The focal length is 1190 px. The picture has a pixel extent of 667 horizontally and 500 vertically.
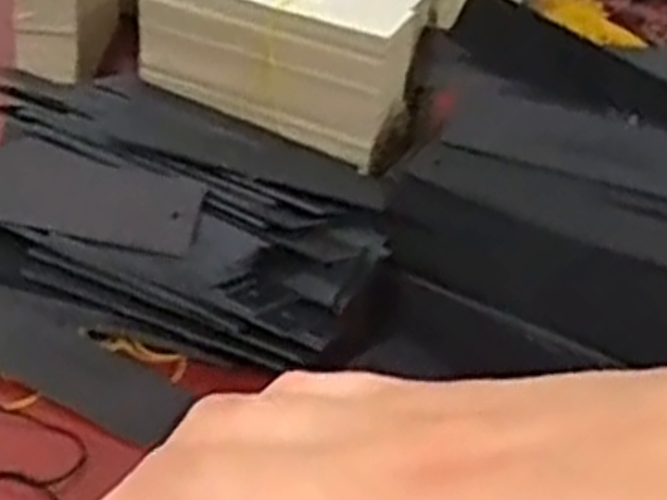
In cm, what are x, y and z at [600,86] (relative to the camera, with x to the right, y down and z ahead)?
(12.3, -7.6, 57.9)

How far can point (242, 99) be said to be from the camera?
23.25 inches

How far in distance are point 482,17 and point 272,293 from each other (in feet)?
0.595

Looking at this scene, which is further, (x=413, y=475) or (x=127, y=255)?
(x=127, y=255)

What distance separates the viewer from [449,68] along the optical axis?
58.8 cm

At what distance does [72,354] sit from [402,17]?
21.8 centimetres

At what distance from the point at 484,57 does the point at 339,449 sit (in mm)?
412

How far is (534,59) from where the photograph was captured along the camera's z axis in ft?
1.908

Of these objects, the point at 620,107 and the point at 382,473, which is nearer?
the point at 382,473

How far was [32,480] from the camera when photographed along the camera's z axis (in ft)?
1.446

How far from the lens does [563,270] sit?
1.664 ft

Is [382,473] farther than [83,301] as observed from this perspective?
No

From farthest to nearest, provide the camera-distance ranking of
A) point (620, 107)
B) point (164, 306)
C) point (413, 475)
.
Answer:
point (620, 107) > point (164, 306) > point (413, 475)

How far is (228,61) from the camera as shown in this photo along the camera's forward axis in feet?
1.903

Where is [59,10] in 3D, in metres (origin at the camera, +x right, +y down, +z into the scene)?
(-0.143, -0.126, 0.621)

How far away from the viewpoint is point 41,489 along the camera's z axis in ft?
1.436

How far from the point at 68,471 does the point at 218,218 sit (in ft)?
0.385

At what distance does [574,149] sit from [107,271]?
0.695 ft

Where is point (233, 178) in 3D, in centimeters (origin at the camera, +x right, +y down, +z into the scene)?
(-4.2, -3.0, 49.7)

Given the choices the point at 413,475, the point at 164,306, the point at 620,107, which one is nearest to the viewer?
the point at 413,475

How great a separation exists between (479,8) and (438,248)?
0.439 ft

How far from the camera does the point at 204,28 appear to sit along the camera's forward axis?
0.576 meters

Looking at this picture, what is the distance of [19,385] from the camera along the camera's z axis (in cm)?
47.9
